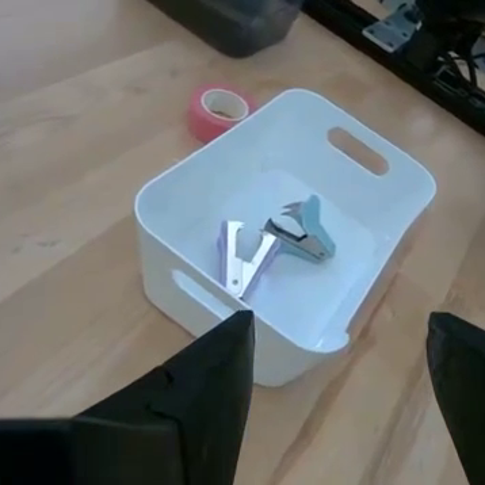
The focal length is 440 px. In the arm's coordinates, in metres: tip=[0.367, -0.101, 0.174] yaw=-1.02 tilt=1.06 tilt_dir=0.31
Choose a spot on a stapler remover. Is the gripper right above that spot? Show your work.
Stapler remover: at (287, 240)
Spot straight below the gripper: (189, 468)
Offset right in the image ≈ 0.046 m
Offset up in the image ≈ 0.157 m
Image right, in the arm's axes = (cos(yaw), sin(yaw)) = (cos(-1.02), sin(-1.02)) = (0.523, -0.852)
Image up, in the arm's axes = (-sin(yaw), cos(yaw)) = (0.852, 0.523)
Move = offset right × image right + offset up × image up = 0.046 × (0.523, -0.852) + 0.157 × (0.852, 0.523) = (0.158, 0.043) m
Target = tip + move = (0.367, -0.101) + (0.158, 0.043) = (0.525, -0.058) m
Length of the move = √(0.158² + 0.043²) = 0.164 m
Lined up (within 0.02 m)? 0.164 ≥ 0.02, so no
